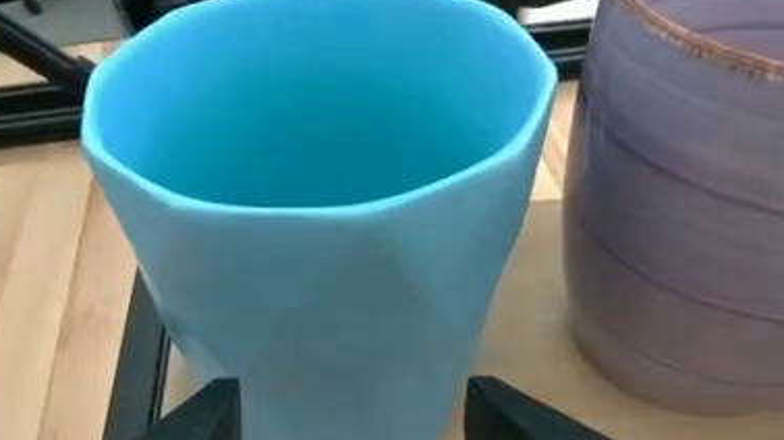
**Looking at this photo directly, which side of the picture is the ribbed purple mug near (766,177) on, left or right?**
right

**An arrow drawn on the photo from the ribbed purple mug near (766,177) to the blue mug near (314,117) points which way horizontally, right or left?**
left

